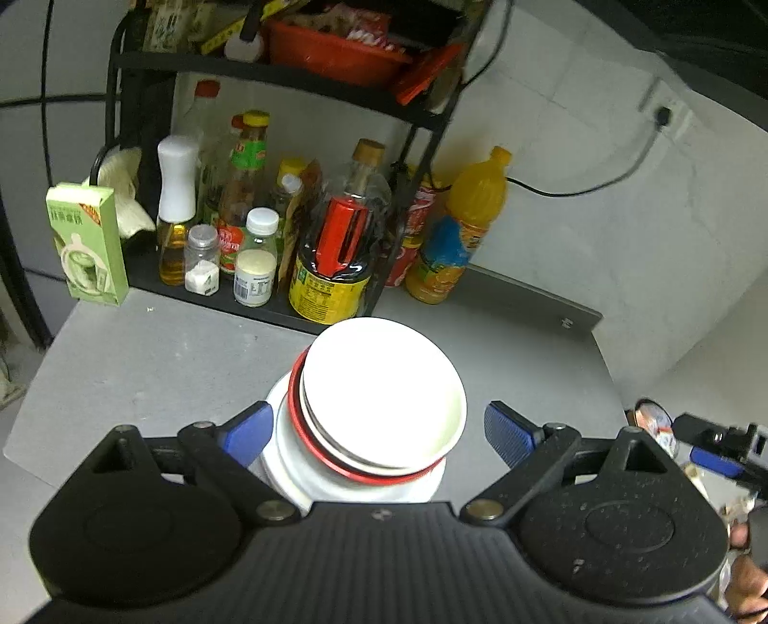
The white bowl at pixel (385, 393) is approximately 0.144 meters in width.
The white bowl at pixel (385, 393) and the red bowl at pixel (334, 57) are 0.308 meters apart.
